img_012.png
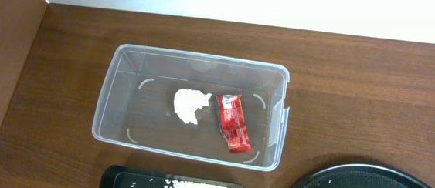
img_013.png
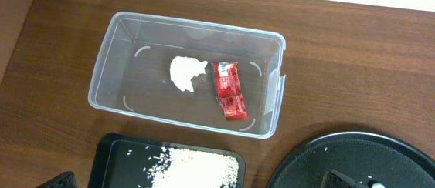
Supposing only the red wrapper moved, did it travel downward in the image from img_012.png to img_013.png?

no

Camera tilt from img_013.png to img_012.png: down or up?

up

